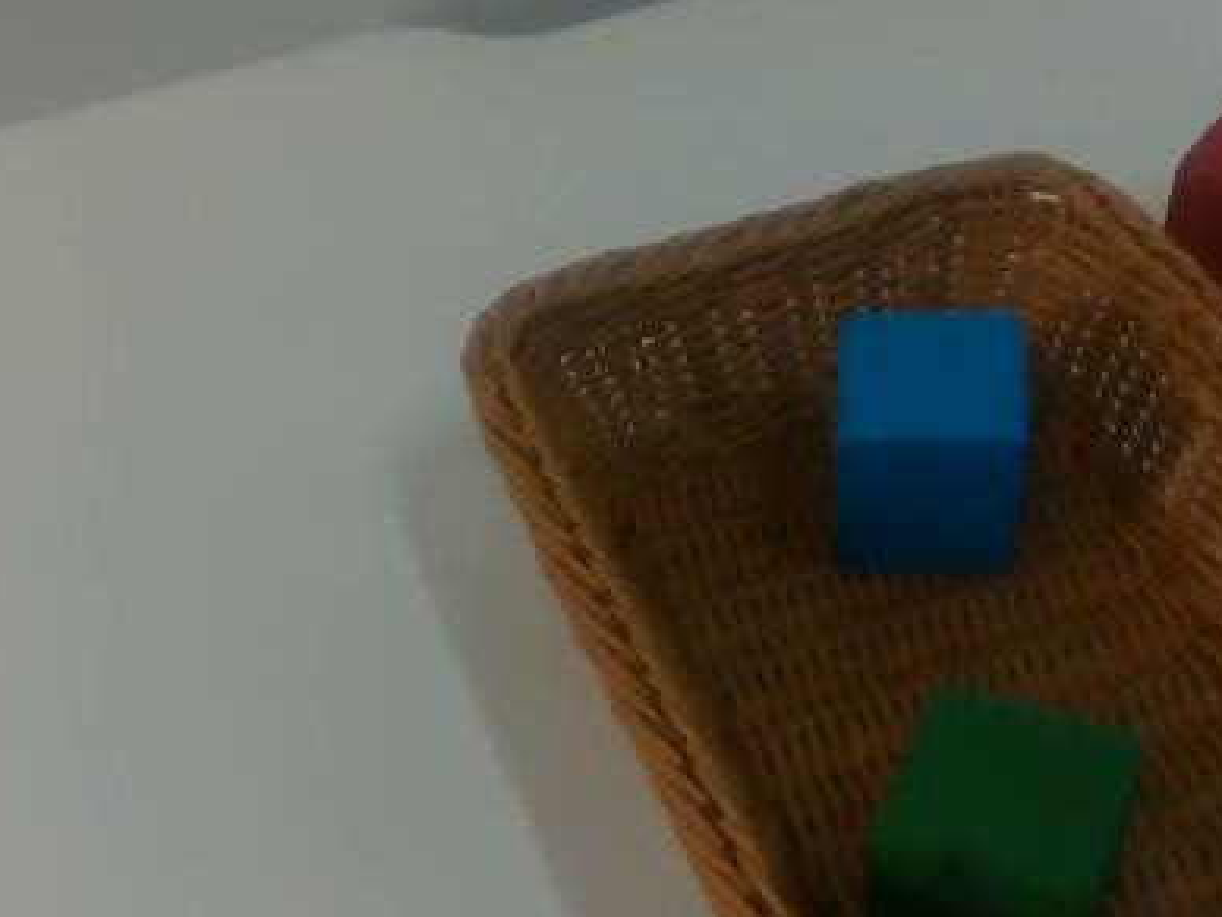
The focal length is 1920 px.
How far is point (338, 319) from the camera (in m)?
0.631
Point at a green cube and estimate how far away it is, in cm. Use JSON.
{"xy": [996, 830], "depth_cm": 40.8}
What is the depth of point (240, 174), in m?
0.688
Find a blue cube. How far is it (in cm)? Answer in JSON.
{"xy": [933, 382], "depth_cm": 50.3}
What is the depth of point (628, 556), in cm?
54.1
